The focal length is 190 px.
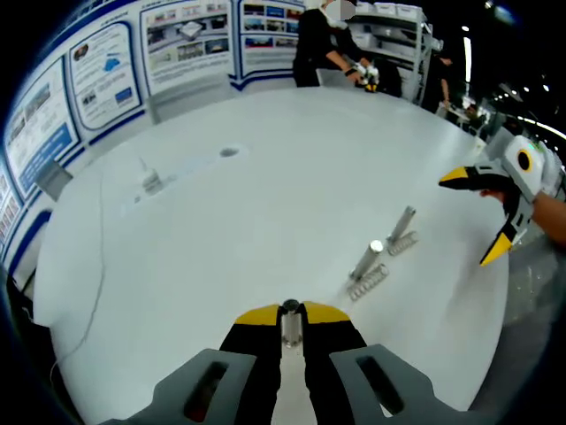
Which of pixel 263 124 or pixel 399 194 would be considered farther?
pixel 263 124

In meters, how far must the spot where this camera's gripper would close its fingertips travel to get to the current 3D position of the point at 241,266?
0.094

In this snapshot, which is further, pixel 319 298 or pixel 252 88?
pixel 252 88

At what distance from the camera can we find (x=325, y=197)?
268mm

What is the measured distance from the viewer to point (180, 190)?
0.284 m

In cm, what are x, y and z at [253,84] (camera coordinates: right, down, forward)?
(-38.2, -152.9, 175.9)

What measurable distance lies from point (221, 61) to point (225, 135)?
5.707 ft

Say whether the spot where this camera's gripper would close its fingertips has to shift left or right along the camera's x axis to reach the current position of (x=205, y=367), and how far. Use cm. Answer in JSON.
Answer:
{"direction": "left", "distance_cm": 3.2}

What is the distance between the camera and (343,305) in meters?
0.163

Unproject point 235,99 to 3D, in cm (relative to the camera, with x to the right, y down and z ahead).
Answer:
(-24.5, -56.7, 75.8)

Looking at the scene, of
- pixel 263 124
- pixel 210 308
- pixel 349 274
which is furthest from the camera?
pixel 263 124

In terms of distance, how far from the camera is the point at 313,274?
0.616 ft

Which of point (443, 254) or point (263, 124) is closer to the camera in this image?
point (443, 254)

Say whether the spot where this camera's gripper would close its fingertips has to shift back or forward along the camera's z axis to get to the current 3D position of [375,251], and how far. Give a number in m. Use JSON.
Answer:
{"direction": "forward", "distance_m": 0.025}

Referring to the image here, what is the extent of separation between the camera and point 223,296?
0.559 feet

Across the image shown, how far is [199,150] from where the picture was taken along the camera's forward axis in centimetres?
38.2

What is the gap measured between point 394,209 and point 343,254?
0.403 ft

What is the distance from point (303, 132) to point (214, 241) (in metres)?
0.347

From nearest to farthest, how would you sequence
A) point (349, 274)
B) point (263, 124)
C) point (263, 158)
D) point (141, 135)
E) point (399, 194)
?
point (349, 274) < point (399, 194) < point (263, 158) < point (263, 124) < point (141, 135)

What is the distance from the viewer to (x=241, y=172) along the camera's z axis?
313mm

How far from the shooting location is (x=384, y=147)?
396 mm

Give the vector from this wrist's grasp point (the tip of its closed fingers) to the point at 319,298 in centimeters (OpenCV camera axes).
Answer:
(2.9, 2.2, 5.4)

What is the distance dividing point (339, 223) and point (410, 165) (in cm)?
27.3

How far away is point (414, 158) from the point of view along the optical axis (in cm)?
37.4

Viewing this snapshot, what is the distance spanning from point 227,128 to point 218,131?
0.085ft

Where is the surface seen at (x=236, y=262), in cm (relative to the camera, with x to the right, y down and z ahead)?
(-5.5, 5.0, 19.7)

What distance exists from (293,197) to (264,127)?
0.971 ft
